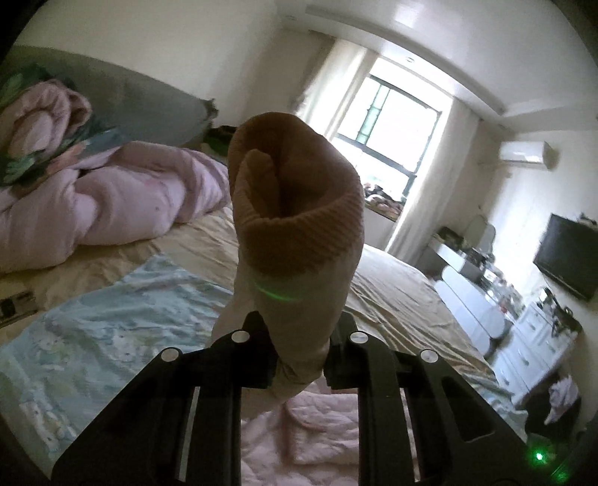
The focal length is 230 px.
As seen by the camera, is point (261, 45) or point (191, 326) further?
point (261, 45)

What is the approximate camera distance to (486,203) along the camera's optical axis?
222.5 cm

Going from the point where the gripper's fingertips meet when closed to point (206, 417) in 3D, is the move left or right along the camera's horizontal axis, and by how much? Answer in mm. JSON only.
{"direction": "left", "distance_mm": 24}

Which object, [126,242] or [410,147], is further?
[410,147]

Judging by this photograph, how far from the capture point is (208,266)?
27.50 inches

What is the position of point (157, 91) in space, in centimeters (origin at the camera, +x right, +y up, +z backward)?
(-90.8, 94.0, -104.5)

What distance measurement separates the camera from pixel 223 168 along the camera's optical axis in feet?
3.430

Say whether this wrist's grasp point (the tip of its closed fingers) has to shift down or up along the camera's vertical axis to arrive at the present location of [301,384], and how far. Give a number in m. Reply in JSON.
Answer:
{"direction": "down", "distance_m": 0.028}

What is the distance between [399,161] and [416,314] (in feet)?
9.337

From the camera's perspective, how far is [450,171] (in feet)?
7.800

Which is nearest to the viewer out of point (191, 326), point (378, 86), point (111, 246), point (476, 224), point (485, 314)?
point (191, 326)

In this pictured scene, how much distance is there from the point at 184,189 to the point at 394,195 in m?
2.702

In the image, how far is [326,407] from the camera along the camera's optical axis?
1.126 feet

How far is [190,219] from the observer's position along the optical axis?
2.831 feet

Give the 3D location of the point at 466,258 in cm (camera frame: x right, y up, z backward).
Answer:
(190.2, -22.9, -209.7)

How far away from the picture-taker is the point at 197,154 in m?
0.940

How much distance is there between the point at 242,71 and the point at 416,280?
2.671 metres

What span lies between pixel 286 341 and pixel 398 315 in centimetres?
97.0

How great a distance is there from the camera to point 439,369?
55 mm

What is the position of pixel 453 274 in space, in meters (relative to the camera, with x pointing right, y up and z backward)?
(1.609, -0.381, -1.975)

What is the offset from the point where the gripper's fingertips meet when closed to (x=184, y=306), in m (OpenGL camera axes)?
(-0.283, -0.135, -0.373)

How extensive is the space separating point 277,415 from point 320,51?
3.357 meters

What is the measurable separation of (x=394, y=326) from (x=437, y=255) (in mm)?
2262

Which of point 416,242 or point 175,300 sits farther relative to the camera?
point 416,242

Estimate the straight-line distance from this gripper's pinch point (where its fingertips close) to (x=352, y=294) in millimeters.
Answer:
825

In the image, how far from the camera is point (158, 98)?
1072 millimetres

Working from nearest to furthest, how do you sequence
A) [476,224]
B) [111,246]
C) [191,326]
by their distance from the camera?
[191,326]
[111,246]
[476,224]
